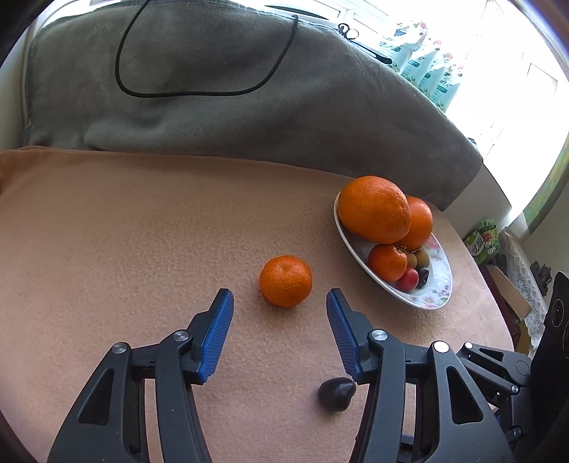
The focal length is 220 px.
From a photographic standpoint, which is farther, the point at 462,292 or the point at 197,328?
the point at 462,292

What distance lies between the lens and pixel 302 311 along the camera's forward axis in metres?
0.159

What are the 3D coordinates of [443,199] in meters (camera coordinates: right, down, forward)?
(0.380, -0.086, 0.400)

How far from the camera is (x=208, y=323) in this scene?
8.7cm

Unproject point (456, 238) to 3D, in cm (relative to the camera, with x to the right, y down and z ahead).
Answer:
(38.8, 0.4, 36.7)

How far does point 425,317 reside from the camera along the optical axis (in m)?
0.192

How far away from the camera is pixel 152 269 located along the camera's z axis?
0.138m

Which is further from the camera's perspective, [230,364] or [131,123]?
[131,123]

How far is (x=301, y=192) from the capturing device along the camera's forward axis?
25.4 cm

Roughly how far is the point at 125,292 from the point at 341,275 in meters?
0.180

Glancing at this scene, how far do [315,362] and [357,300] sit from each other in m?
0.073

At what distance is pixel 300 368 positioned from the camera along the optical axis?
12.8cm

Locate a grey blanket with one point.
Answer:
[249,96]

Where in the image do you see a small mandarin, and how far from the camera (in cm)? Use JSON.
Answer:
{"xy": [285, 280], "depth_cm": 14.0}

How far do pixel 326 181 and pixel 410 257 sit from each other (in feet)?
0.470

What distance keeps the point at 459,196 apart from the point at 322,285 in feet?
1.704

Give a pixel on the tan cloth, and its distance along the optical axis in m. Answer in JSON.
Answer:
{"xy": [125, 232], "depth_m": 0.146}

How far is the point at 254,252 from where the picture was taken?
0.593ft

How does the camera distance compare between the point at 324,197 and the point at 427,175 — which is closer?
the point at 324,197

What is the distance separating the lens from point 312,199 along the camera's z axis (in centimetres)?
25.4

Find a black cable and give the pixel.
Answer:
(199, 93)
